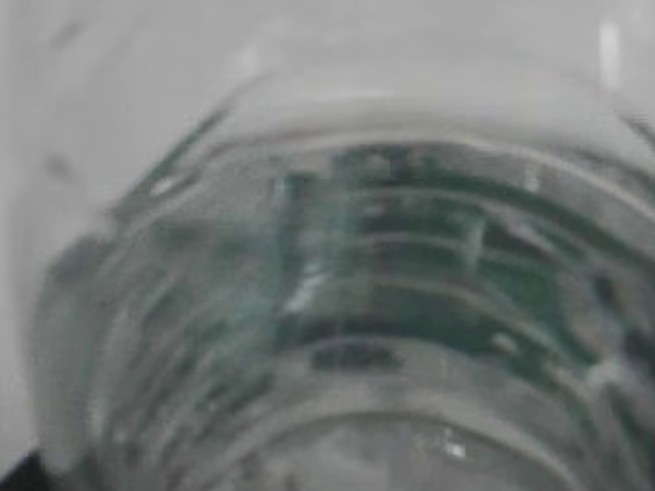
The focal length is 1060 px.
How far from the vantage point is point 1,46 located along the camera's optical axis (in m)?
0.308

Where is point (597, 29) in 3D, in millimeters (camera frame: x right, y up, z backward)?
(84, 67, -321)

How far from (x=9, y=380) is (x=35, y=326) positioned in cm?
1.6

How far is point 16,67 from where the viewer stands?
11.68 inches

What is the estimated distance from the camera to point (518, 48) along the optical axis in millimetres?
312

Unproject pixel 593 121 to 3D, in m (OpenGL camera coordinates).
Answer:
(0.071, 0.033, -0.278)

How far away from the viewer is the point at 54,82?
29.1cm

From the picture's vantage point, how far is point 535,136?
0.271 meters

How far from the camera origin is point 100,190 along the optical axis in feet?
0.819

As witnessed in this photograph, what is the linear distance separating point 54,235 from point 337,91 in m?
0.094

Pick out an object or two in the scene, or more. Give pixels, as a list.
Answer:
- bottle [436, 309]

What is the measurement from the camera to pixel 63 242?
0.232m

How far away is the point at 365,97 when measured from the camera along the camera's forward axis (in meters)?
0.289
